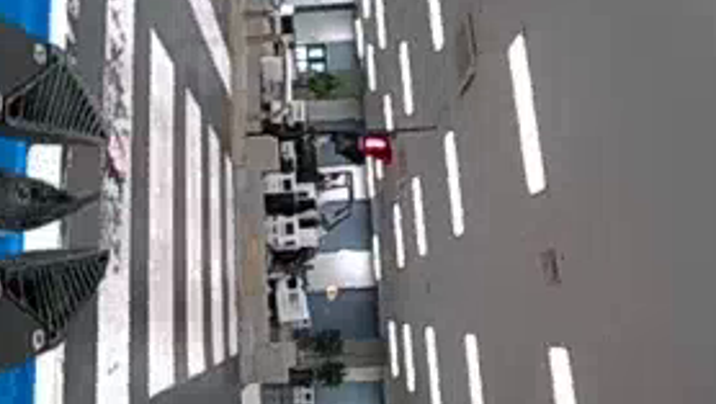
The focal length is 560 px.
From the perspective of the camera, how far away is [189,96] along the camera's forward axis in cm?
444.2

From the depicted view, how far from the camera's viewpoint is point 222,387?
4.920 metres

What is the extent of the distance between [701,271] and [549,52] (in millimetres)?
1899

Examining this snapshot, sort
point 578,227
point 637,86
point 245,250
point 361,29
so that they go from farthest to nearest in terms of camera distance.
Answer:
1. point 361,29
2. point 245,250
3. point 578,227
4. point 637,86

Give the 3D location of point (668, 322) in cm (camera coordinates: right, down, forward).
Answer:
(148.4, 58.6, 290.9)

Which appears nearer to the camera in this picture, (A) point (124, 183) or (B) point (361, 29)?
(A) point (124, 183)

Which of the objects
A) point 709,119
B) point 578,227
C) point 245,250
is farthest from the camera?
point 245,250

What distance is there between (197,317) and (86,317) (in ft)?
6.635

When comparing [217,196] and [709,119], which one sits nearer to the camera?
[709,119]

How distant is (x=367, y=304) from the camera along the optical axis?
12689 mm

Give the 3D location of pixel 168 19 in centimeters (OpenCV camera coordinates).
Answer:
(-139.9, -135.5, 395.3)

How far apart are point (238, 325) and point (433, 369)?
3484 millimetres

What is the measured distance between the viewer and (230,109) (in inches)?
256.32

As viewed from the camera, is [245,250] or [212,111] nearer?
[212,111]

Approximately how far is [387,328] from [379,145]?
642.7cm

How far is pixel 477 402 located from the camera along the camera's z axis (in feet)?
20.470

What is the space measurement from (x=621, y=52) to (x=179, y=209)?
2.864 meters

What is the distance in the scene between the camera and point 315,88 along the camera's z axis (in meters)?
12.498

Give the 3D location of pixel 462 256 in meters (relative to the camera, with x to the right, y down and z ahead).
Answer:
(1.146, 0.609, 6.510)

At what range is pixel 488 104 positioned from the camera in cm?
531.0

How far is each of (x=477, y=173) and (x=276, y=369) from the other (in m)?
3.154

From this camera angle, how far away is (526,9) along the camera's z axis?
4324 millimetres

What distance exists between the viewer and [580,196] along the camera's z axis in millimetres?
3687
